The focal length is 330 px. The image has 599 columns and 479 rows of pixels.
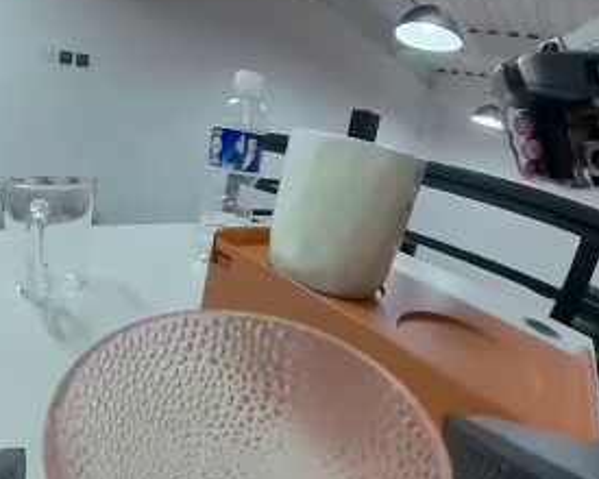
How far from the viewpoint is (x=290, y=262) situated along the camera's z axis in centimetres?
19.5

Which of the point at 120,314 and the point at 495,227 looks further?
the point at 495,227

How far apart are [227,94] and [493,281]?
355.7cm

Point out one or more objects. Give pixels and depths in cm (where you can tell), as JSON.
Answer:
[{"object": "flat orange tray", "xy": [484, 342], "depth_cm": 18.2}, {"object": "clear glass cup", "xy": [42, 227]}, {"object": "cream ceramic mug", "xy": [345, 214], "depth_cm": 17.8}]

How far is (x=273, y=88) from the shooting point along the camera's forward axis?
313.7 cm

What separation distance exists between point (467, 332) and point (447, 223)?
5.471 metres

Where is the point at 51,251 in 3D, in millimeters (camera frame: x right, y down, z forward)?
(-187, 6, 205)

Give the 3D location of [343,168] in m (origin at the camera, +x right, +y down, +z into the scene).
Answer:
(0.023, -0.037, 0.172)

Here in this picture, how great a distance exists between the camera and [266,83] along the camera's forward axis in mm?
3066

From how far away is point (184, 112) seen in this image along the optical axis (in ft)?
8.416

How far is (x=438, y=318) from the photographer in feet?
0.670

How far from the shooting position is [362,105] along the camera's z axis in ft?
13.812

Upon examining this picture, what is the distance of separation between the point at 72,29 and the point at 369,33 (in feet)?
11.196

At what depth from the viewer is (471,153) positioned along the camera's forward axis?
16.800ft

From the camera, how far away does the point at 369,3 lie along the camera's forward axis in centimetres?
365.4

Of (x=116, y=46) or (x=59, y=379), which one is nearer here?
(x=59, y=379)

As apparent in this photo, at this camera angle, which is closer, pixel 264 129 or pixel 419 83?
pixel 264 129

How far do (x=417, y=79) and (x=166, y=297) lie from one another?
225.93 inches
